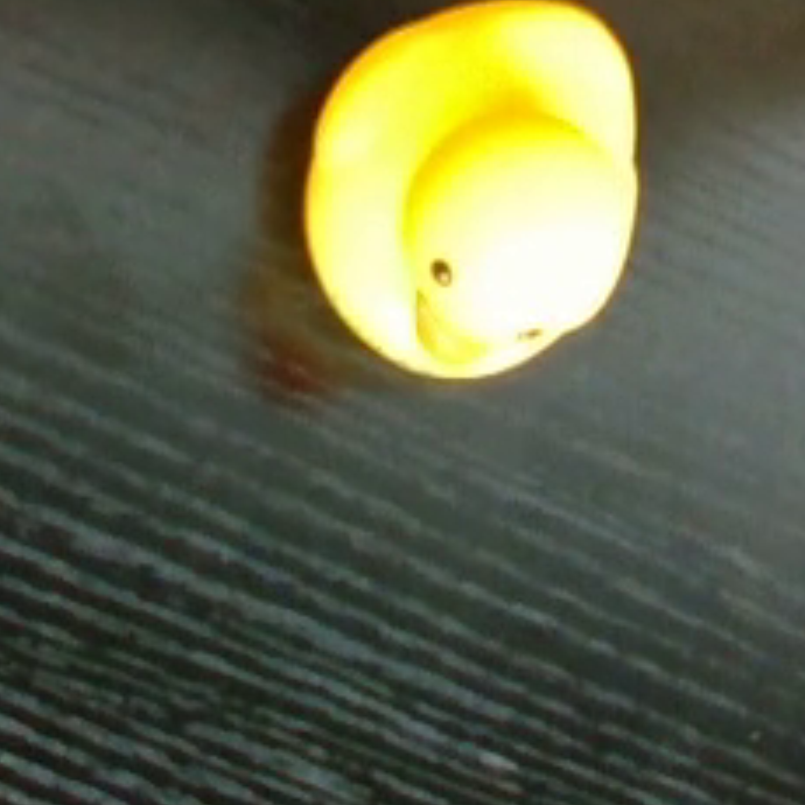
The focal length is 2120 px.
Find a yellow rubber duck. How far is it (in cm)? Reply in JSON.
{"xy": [474, 187], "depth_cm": 26.6}
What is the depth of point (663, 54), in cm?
31.8
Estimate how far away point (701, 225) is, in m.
0.322
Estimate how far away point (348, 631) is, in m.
0.302
